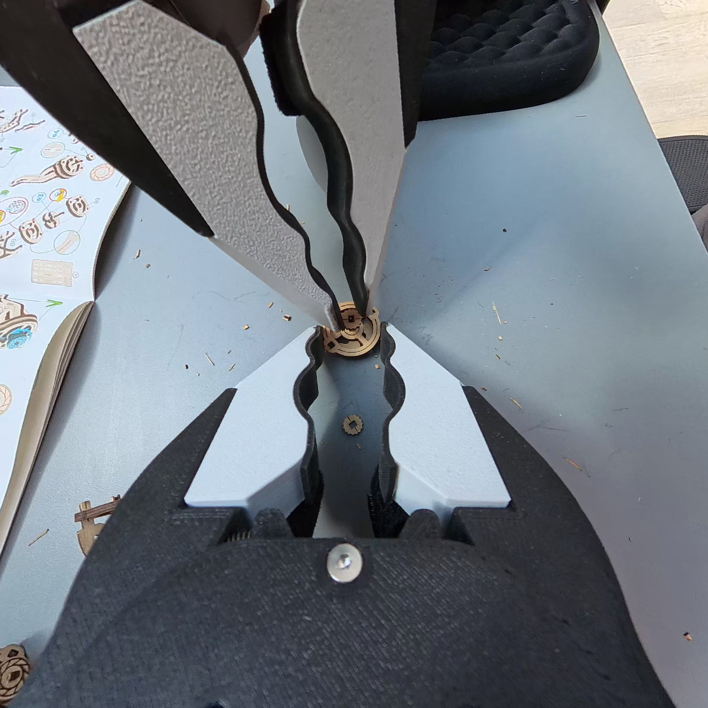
**Question:** The grey table near column 538, row 268 or point column 631, row 59, farther from camera? Tell me briefly.
**Answer:** Farther: point column 631, row 59

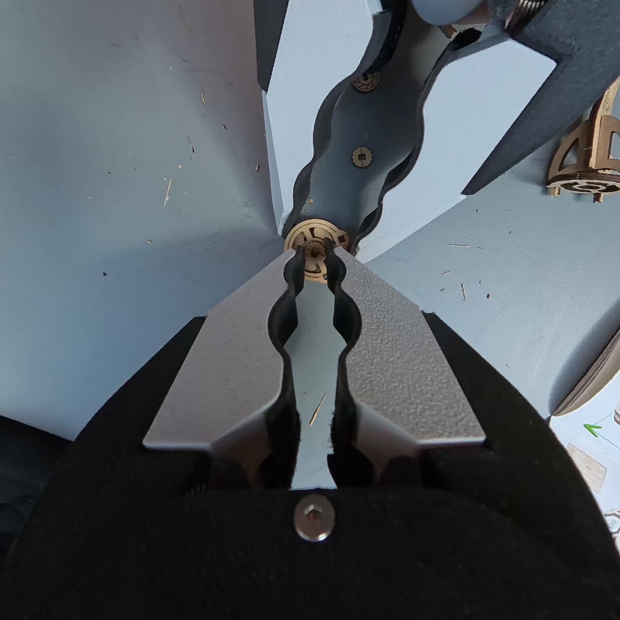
**Question:** Point column 599, row 458 or the built wooden sub-assembly near column 591, row 155, farther from camera? Tell me briefly.
**Answer:** Farther: point column 599, row 458

